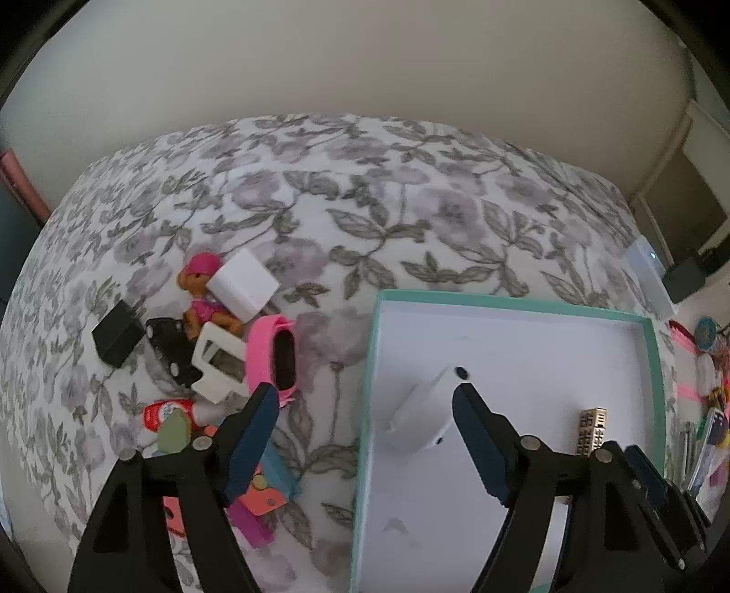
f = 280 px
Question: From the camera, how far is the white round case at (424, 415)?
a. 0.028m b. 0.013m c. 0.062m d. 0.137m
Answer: d. 0.137m

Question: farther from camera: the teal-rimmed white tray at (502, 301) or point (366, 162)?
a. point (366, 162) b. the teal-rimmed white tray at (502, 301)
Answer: a. point (366, 162)

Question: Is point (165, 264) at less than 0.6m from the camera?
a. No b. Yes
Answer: b. Yes

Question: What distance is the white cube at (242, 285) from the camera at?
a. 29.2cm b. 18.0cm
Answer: b. 18.0cm

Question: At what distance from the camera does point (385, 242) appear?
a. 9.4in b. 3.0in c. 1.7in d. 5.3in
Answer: a. 9.4in

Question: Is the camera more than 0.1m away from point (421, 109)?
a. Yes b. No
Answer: a. Yes

